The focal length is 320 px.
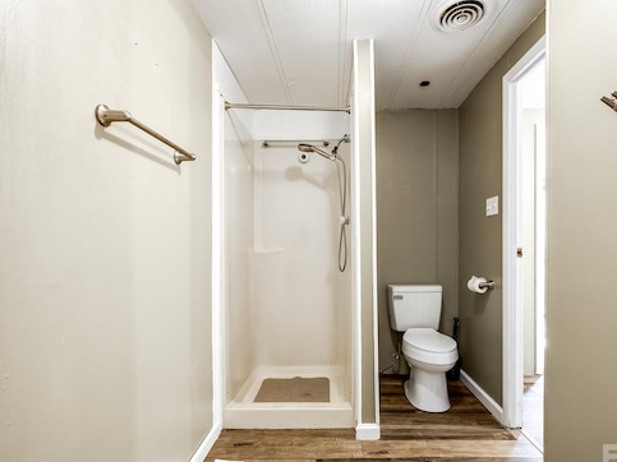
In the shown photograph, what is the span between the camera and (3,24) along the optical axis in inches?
26.7

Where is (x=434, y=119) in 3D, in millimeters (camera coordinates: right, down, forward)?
(1059, -917, 2607)

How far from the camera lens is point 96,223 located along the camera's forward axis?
0.91 m

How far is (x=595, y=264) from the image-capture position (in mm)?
887

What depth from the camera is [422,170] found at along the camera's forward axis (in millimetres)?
2592

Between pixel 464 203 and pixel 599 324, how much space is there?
1.67m

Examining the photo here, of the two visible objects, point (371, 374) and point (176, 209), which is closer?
point (176, 209)

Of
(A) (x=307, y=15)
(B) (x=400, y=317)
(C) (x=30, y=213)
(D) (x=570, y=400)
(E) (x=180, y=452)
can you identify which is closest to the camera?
(C) (x=30, y=213)

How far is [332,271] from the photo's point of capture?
8.82 feet

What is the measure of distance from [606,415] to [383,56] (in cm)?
195

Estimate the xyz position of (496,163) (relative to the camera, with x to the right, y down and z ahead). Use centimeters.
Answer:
(119, -42, 195)

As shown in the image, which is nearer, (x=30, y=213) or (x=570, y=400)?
(x=30, y=213)

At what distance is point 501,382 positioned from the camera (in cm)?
181

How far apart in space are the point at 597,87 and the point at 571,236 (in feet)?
1.48

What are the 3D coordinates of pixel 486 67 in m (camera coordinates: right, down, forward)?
(1.14, -1.04, 2.01)

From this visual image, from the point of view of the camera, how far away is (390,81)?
7.25 feet

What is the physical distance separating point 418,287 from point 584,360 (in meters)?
1.46

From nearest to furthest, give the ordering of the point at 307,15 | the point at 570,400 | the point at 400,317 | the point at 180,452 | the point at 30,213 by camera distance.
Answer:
1. the point at 30,213
2. the point at 570,400
3. the point at 180,452
4. the point at 307,15
5. the point at 400,317

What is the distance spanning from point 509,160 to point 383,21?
1041mm

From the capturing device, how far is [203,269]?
1.66 meters

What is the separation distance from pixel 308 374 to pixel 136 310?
1.83 metres

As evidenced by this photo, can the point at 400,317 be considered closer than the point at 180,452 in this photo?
No

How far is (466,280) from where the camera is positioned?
2.33 metres
